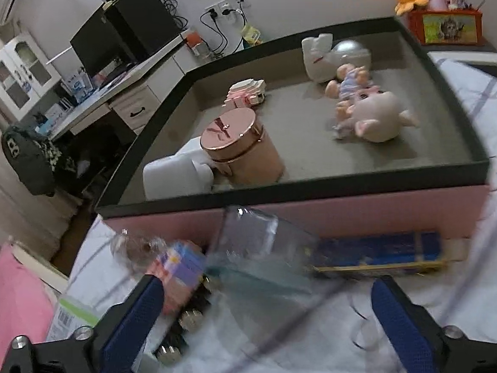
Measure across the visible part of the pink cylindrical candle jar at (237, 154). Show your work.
Physical size ≈ 4.2 cm
Opposite edges: (217, 167), (268, 135)
Size in the image = √((268 − 217)² + (167 − 135)²) = 60 px
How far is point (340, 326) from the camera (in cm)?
12.3
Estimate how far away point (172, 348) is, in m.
0.14
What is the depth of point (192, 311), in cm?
15.2
